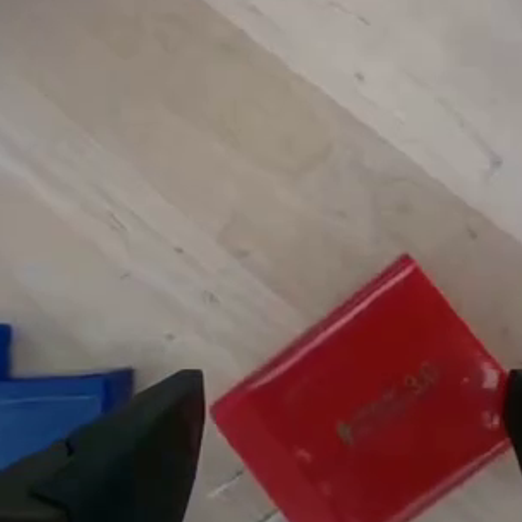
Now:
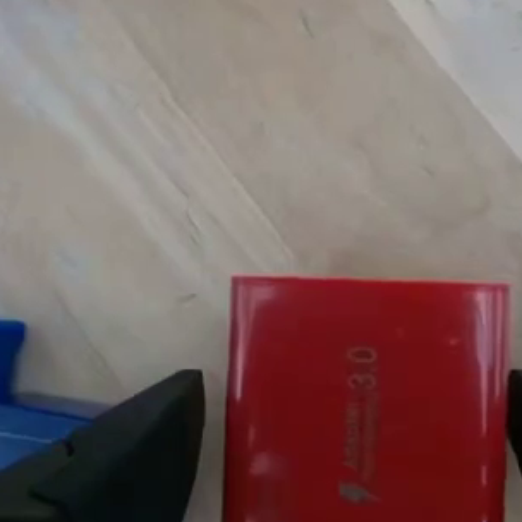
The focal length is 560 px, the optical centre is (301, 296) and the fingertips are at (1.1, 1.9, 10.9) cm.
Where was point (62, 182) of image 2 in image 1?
[14, 212]
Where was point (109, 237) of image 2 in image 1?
[57, 245]
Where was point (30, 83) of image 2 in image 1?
out of view
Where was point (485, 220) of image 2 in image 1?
[329, 161]
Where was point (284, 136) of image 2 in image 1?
[168, 136]
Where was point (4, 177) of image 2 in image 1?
out of view
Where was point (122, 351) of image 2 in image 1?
[86, 327]
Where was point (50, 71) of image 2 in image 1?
out of view
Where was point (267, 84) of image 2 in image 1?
[145, 100]
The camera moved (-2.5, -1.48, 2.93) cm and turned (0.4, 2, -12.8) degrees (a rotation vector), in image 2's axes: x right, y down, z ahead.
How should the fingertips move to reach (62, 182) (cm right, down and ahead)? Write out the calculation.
In image 1: (14, 212)
Lens distortion: small
Without the rotation = (14, 212) rotated by (-0.4, -2, 12.8) degrees = (15, 150)
Parallax in x = 15 − 62 = -47 px
Pixels from centre = 15 − 301 = -286 px
Depth = (focal length × move right − pixels from centre × move ahead) ÷ parallax = (560 × (-2.5) − (-286) × 2.93) ÷ (-47) = (-1400 − (-837.98)) ÷ (-47) = -562.02 ÷ (-47) = 12.0 cm
Right of the camera = (x − centre x) × depth ÷ focal length = (62 − 301) × 12.0 ÷ 560 = -5.1 cm
Down from the camera = (y − centre y) × depth ÷ focal length = (182 − 296) × 12.0 ÷ 560 = -2.4 cm
Offset = (right, down, depth) − fingertips = (-5.1, -2.4, 12.0) − (1.1, 1.9, 10.9) = (-6.2, -4.3, 1.1) cm
Would the fingertips close on that exact spot? no
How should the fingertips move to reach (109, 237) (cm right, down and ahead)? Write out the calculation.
In image 1: (57, 245)
Lens distortion: small
Without the rotation = (57, 245) rotated by (-0.4, -2, 12.8) degrees = (51, 192)
Parallax in x = 51 − 109 = -58 px
Pixels from centre = 51 − 301 = -250 px
Depth = (focal length × move right − pixels from centre × move ahead) ÷ parallax = (560 × (-2.5) − (-250) × 2.93) ÷ (-58) = (-1400 − (-732.5)) ÷ (-58) = -667.5 ÷ (-58) = 11.5 cm
Right of the camera = (x − centre x) × depth ÷ focal length = (109 − 301) × 11.5 ÷ 560 = -3.9 cm
Down from the camera = (y − centre y) × depth ÷ focal length = (237 − 296) × 11.5 ÷ 560 = -1.2 cm
Offset = (right, down, depth) − fingertips = (-3.9, -1.2, 11.5) − (1.1, 1.9, 10.9) = (-5.0, -3.1, 0.6) cm
Would the fingertips close on that exact spot? no
